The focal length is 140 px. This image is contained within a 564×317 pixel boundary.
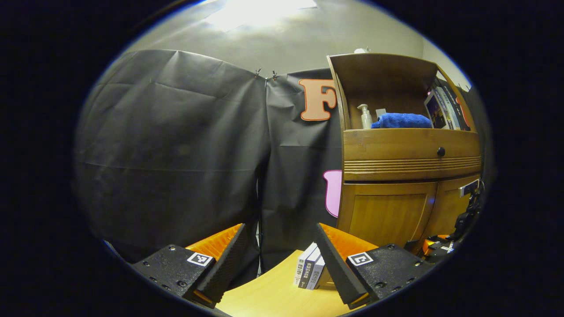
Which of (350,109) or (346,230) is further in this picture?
(350,109)

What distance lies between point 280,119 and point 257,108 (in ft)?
0.488

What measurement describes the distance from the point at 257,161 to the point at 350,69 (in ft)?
2.152

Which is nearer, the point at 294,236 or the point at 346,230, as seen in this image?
the point at 346,230

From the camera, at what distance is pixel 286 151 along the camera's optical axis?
714mm

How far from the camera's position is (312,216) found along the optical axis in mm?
696

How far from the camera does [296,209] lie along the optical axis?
2.258ft

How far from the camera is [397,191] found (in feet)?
0.813

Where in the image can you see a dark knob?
[440,152]

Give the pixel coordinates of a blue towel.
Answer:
(401,120)

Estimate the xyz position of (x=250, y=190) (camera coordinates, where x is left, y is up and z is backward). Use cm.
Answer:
(13.2, -15.0, -58.2)

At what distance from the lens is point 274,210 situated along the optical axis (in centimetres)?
66.0

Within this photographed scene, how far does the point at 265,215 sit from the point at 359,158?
533 mm

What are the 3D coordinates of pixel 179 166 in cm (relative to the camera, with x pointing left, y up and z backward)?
(34.3, -2.5, -38.2)

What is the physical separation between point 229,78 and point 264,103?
0.276m

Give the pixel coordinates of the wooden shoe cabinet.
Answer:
[410, 154]

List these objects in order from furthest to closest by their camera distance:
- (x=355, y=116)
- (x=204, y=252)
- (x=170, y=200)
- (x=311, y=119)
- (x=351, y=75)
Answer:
(x=311, y=119) > (x=355, y=116) > (x=351, y=75) > (x=170, y=200) > (x=204, y=252)

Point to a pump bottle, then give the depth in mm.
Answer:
[365,118], 480 mm

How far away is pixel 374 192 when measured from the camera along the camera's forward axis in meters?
0.281

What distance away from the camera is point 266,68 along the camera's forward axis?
0.910 meters

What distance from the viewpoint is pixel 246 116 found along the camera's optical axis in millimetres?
649

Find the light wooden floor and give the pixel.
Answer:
(273, 295)
